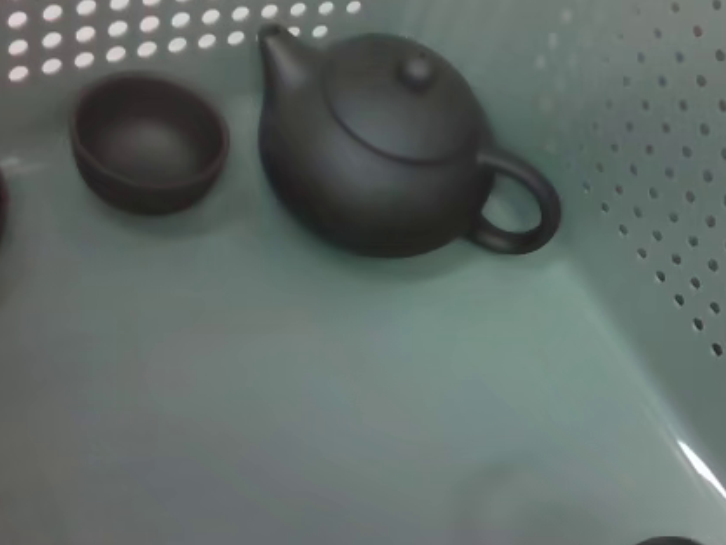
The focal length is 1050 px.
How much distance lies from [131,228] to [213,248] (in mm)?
26

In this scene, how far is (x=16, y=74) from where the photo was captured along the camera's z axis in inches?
12.83

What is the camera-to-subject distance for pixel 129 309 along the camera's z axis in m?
0.33

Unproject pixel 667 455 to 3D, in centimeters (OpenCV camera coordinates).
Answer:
(10.2, 6.1, 34.9)

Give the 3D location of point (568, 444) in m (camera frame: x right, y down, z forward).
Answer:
(0.067, 0.056, 0.340)

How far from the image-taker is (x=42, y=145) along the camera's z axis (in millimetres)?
346

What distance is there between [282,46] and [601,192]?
4.64 inches

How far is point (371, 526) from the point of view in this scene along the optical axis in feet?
1.00

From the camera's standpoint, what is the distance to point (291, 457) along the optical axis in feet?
1.02

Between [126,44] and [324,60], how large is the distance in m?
0.06

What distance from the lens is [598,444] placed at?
343 millimetres

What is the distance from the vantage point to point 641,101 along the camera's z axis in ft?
1.09

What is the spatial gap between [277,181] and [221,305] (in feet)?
0.15

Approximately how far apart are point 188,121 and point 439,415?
12.6cm

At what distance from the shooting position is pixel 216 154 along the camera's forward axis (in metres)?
0.35

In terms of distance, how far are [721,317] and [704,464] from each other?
54 mm

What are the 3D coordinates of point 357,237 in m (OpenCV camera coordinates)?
(-0.002, -0.011, 0.344)

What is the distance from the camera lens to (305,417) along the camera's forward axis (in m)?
0.32
